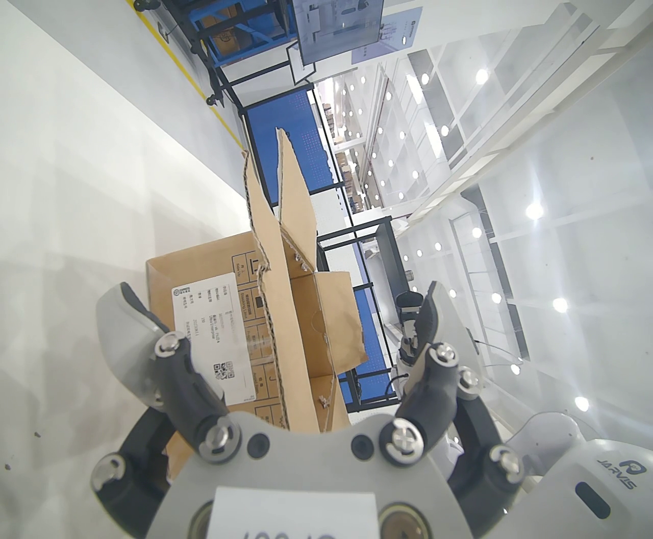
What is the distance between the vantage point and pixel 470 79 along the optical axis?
3841mm

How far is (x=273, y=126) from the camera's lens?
3.396m

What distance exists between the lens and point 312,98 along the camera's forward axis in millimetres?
3360

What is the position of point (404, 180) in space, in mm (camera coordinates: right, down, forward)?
(2382, -2412, 6248)

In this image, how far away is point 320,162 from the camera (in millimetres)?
3276

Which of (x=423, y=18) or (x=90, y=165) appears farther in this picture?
(x=423, y=18)

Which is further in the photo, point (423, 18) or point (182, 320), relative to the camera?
point (423, 18)

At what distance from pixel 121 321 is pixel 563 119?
17.051 feet

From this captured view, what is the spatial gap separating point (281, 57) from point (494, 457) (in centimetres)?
378.6

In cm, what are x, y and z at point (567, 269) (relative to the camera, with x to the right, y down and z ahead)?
(390.4, -7.1, 349.0)

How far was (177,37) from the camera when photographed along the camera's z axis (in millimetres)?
1933

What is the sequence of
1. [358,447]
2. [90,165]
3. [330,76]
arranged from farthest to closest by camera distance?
[330,76], [90,165], [358,447]

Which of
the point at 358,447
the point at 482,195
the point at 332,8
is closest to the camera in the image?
the point at 358,447

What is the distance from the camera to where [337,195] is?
3.234 m

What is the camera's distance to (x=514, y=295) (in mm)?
4435

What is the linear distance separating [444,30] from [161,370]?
4.278 meters

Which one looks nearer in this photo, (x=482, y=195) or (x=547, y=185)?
(x=547, y=185)

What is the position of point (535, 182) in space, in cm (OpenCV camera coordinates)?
(355.6, -145.1, 366.6)

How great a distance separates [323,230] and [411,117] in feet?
12.954

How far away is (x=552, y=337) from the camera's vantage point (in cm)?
388.2

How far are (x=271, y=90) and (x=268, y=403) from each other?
13.139 ft

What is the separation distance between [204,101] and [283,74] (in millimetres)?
1349

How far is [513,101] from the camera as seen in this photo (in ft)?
11.022
